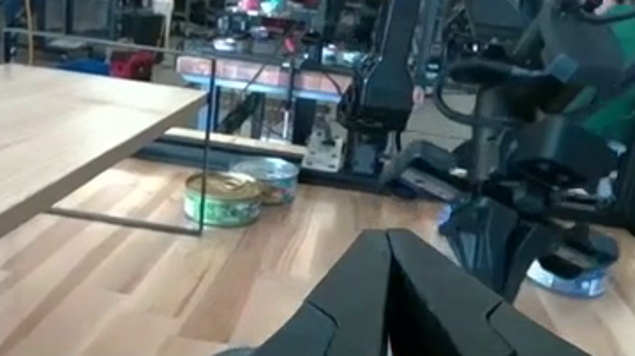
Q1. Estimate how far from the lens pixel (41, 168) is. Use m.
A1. 0.30

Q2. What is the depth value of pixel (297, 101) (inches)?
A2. 70

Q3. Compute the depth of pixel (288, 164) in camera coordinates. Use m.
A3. 0.72

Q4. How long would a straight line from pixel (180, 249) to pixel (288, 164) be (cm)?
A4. 22

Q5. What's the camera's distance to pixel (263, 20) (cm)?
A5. 227

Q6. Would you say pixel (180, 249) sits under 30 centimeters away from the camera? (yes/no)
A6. No.

